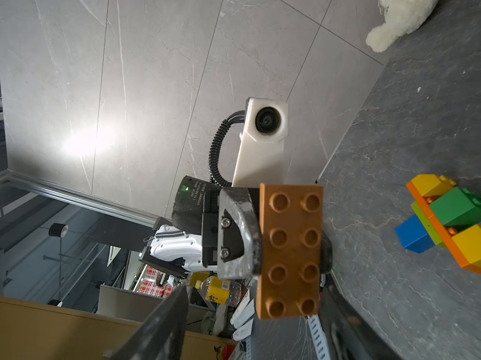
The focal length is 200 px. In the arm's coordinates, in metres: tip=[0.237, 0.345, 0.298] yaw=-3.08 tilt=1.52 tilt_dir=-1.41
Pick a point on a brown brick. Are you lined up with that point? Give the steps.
Brown brick: at (291, 249)
Where the gripper would land if lowered vertically: (272, 300)
Offset right in the image ≈ 0.019 m
Offset up in the image ≈ 0.014 m
Image right, in the arm's axes = (cos(yaw), sin(yaw)) = (cos(-3.08), sin(-3.08)) = (-0.998, -0.062)
Image up, in the arm's axes = (-sin(yaw), cos(yaw)) = (0.062, -0.998)
Move = offset right × image right + offset up × image up = 0.019 × (-0.998, -0.062) + 0.014 × (0.062, -0.998) = (-0.018, -0.015) m
Goal = tip + move = (0.237, 0.345) + (-0.018, -0.015) = (0.219, 0.330) m
Distance to move = √((-0.018)² + (-0.015)²) = 0.023 m
Lined up (within 0.02 m)? 0.023 ≥ 0.02, so no
